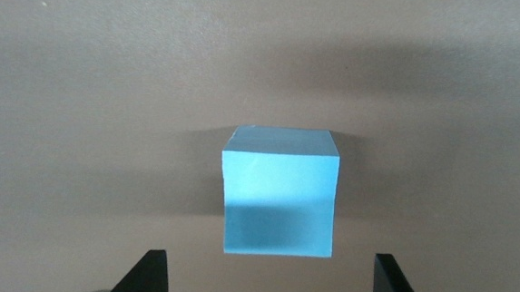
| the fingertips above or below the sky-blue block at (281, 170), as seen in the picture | below |
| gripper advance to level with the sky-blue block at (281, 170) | 1.8 centimetres |
